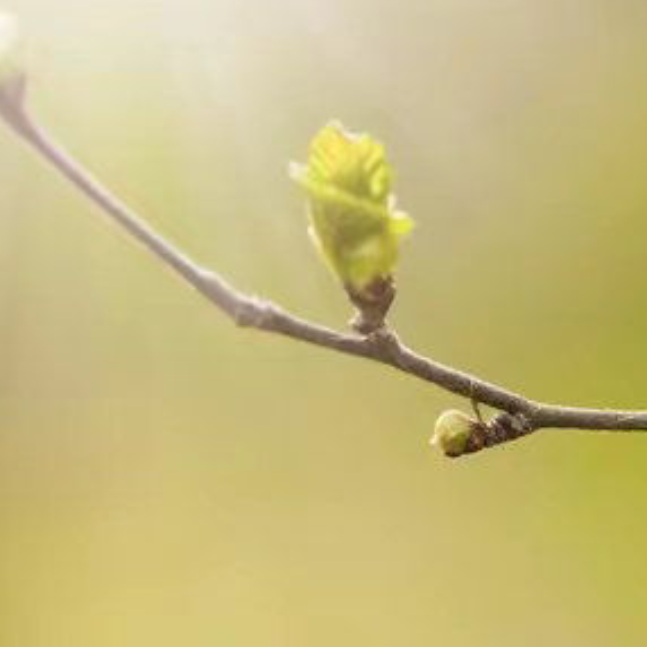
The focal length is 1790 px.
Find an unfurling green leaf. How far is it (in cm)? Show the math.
Position in the image: (351, 206)
Endpoints: (331, 123), (372, 286)
Size in pixels = √((372 − 331)² + (286 − 123)²) = 168 px
Physical size ≈ 1.7 cm
Distance = focal length × physical size / size in pixels = 1790 × 1.7 / 168 = 18.1 cm
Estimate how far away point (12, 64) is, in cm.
16.9
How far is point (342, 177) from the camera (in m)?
0.181
